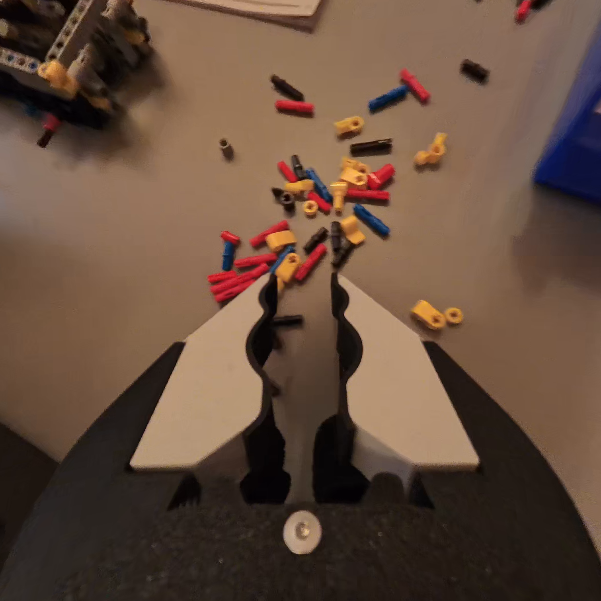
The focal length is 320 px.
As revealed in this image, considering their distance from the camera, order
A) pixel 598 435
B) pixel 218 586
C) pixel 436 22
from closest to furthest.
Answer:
pixel 218 586 < pixel 598 435 < pixel 436 22

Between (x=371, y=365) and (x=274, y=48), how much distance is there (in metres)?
0.224

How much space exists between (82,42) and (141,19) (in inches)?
1.42

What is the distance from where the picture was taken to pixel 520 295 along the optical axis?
160 mm

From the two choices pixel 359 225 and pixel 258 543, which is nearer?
pixel 258 543

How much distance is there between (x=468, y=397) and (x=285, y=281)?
0.112m

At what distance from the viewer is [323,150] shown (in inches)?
7.58

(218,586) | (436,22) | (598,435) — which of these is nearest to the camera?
(218,586)

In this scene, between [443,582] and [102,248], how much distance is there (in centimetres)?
21.7

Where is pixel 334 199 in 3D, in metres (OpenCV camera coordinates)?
(0.019, -0.056, 0.181)

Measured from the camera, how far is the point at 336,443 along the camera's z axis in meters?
0.154

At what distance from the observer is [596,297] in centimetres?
15.5

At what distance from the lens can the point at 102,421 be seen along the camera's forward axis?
71mm

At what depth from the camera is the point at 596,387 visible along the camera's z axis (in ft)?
0.477

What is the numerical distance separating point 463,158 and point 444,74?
0.057m

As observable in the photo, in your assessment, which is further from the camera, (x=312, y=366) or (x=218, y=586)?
(x=312, y=366)

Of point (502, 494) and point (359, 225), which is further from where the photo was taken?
point (359, 225)

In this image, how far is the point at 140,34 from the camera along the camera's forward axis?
20.6 cm

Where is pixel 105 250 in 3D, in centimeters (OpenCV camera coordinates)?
(-11.6, -2.9, 19.5)

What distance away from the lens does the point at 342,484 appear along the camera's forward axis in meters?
0.149

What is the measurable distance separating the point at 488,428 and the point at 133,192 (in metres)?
0.217

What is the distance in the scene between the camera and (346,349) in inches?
4.19

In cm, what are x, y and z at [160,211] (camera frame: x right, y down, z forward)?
(-8.3, -5.2, 19.6)
